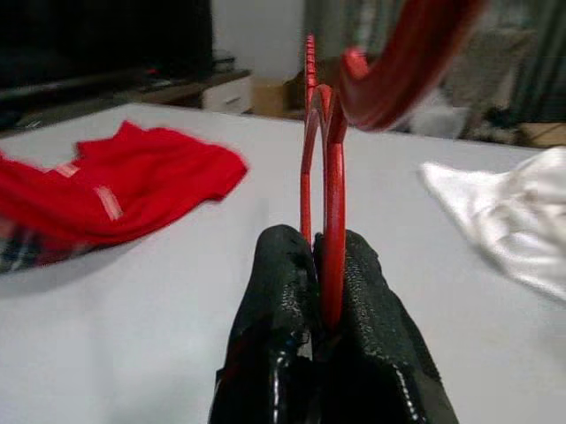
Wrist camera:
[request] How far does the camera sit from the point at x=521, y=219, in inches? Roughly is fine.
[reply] 14
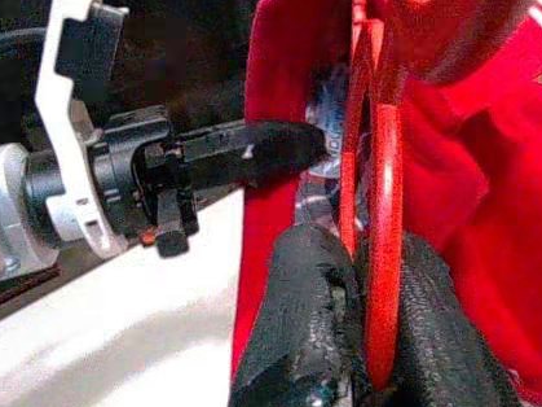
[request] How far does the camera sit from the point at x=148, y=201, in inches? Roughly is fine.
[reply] 10
